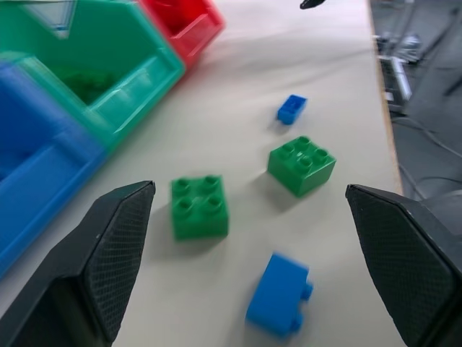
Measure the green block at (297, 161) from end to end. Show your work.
True size ≈ 3.8 cm
Edges: (281, 147), (322, 183)
Apparent size = √((322 − 281)² + (183 − 147)²) = 55 px
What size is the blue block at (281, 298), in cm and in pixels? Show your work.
True size ≈ 3.4 cm
Edges: (267, 330), (298, 264)
Apparent size = √((298 − 267)² + (330 − 264)²) = 73 px
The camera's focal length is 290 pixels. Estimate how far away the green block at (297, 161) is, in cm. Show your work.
Distance = focal length × true size ÷ apparent size = 290 × 3.8 ÷ 55 = 20.0 cm
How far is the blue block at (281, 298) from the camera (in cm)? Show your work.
Distance = focal length × true size ÷ apparent size = 290 × 3.4 ÷ 73 = 13.5 cm
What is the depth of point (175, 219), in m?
0.159
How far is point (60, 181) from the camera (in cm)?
15.5
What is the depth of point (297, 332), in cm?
13.2
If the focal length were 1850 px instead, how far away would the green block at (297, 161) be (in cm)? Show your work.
Distance = focal length × true size ÷ apparent size = 1850 × 3.8 ÷ 55 = 127.8 cm
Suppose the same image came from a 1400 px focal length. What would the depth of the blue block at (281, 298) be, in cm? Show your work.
Distance = focal length × true size ÷ apparent size = 1400 × 3.4 ÷ 73 = 65.2 cm
